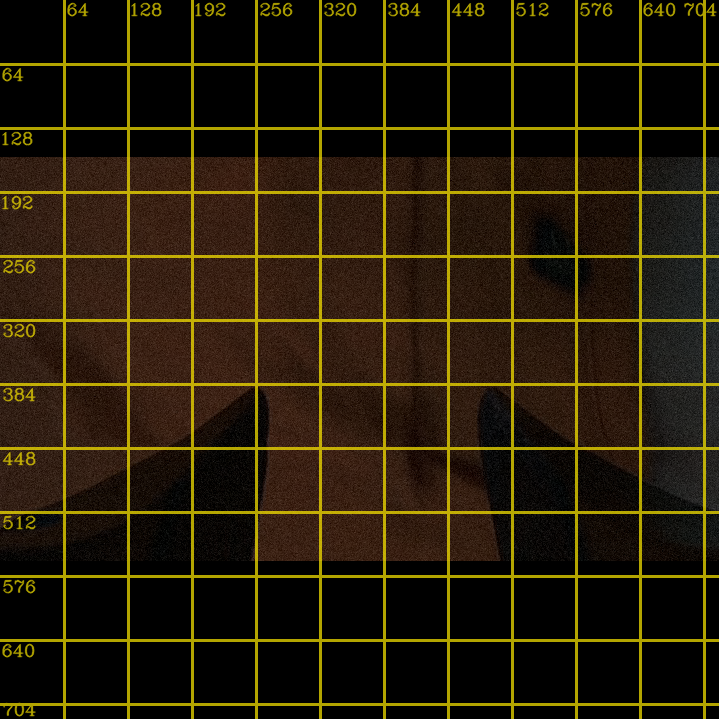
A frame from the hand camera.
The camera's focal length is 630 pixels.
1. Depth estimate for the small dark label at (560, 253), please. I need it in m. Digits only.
0.158
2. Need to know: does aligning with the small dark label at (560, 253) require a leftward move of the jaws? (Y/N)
N.
